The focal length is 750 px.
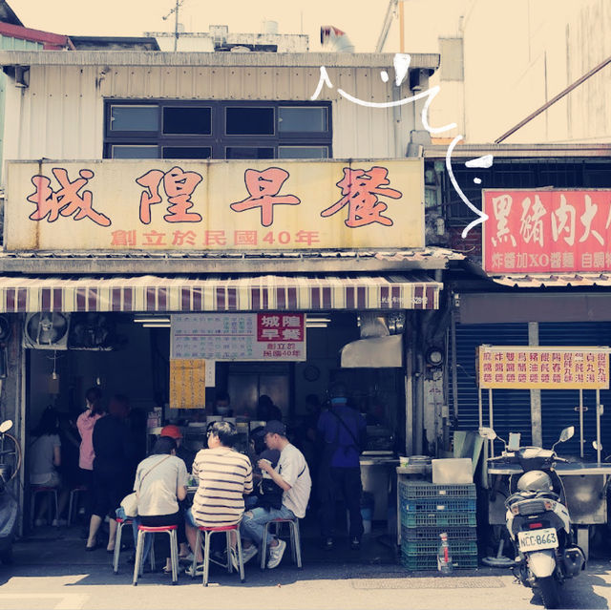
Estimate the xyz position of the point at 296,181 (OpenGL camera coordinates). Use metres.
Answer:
(-0.12, 1.63, -9.95)

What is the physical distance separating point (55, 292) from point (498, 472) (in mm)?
5708

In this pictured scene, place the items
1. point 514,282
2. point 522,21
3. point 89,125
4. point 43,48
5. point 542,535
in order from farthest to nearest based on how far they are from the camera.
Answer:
1. point 522,21
2. point 43,48
3. point 89,125
4. point 514,282
5. point 542,535

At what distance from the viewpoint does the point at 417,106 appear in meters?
11.4

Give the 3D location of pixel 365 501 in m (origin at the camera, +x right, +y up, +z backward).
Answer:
(0.86, -2.82, -10.80)

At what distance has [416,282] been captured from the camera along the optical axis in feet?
30.3

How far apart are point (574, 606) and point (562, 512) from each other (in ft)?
2.98

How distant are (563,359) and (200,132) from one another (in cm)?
614

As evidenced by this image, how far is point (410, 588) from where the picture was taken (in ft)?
26.9

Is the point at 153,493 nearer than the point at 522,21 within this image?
Yes

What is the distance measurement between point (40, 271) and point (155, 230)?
1556 mm

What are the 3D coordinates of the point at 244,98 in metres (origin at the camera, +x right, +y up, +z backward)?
(-0.91, 3.09, -11.27)

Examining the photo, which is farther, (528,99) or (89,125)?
(528,99)

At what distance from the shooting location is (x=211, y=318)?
10.6 meters

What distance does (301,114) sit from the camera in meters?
11.4

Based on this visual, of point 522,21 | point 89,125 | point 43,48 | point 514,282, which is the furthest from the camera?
point 522,21

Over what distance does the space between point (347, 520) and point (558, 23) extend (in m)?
10.7

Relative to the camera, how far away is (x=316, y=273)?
10.0 m

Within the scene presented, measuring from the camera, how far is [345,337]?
14.7m

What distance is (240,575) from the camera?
8.47m

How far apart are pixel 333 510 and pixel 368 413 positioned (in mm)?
3155

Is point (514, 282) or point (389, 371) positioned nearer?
point (514, 282)

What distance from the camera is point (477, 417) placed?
1067 cm
